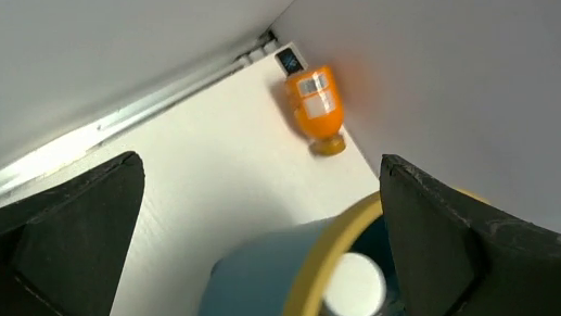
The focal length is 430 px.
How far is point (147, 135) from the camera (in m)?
0.495
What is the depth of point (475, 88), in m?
0.445
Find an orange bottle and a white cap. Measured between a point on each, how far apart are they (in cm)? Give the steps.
Orange bottle: at (313, 93), depth ≈ 53.5 cm
White cap: at (356, 289), depth ≈ 25.5 cm
Gap across the image ≈ 13.1 cm
Depth gap = 53.5 - 25.5 = 28.0 cm
Total distance = sqrt(gap across the image^2 + depth gap^2) = sqrt(13.1^2 + 28.0^2) = 30.9 cm
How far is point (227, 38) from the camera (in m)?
0.543
